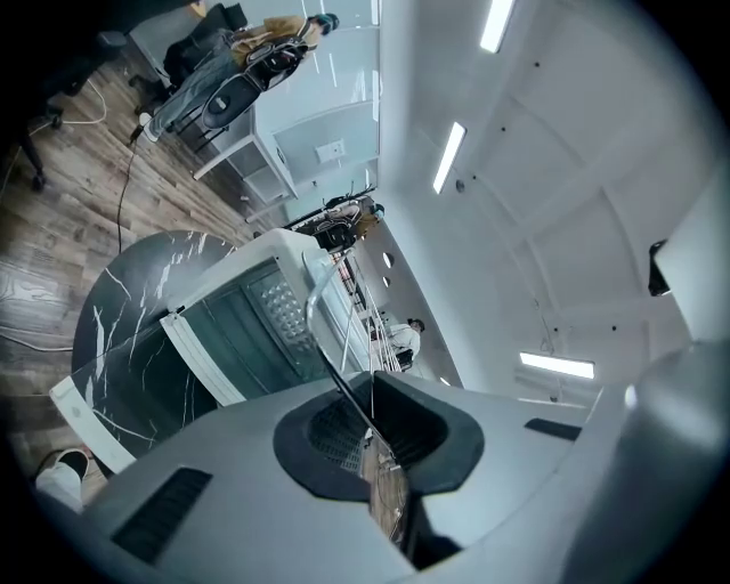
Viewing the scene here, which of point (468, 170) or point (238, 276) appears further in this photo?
point (468, 170)

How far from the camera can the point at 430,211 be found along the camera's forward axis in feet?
11.868

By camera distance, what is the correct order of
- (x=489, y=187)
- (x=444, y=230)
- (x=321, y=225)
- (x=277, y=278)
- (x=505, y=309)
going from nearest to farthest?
(x=277, y=278), (x=321, y=225), (x=489, y=187), (x=505, y=309), (x=444, y=230)

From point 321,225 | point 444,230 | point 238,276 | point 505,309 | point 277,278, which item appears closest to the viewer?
point 238,276

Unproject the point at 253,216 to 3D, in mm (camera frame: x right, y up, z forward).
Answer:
(-1560, 996, 1986)

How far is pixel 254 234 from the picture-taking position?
203.8 centimetres

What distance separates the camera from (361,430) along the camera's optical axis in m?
0.089

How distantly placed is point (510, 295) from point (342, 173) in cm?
404.2

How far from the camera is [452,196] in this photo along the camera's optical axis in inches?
124.44

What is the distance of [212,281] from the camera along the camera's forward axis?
0.615 feet

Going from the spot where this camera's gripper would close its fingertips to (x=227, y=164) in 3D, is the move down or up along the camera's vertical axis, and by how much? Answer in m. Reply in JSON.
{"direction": "up", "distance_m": 1.761}

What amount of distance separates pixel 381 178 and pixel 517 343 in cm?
461.5

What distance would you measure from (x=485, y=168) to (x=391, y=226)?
214.8 cm

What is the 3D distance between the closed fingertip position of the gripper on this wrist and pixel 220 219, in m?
2.108

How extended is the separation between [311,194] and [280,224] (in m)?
0.903

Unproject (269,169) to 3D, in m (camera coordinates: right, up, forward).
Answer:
(-1.569, 1.907, 2.187)

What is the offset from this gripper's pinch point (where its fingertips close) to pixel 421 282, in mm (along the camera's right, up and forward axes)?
(1059, 195, 3287)

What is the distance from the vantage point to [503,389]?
2.912 metres

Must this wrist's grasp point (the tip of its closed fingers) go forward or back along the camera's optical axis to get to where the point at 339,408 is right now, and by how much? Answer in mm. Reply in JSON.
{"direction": "back", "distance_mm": 38}

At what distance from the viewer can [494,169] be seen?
6.861 ft

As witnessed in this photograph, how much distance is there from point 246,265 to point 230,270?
2.5cm

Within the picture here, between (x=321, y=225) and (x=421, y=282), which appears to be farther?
(x=421, y=282)

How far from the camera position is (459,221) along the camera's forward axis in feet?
10.722

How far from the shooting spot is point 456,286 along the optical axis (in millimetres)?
3333

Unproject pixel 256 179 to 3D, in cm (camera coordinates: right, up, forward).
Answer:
(-181.6, 177.2, 221.1)

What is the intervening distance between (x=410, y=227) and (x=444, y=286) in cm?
148.7

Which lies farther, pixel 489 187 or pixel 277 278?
pixel 489 187
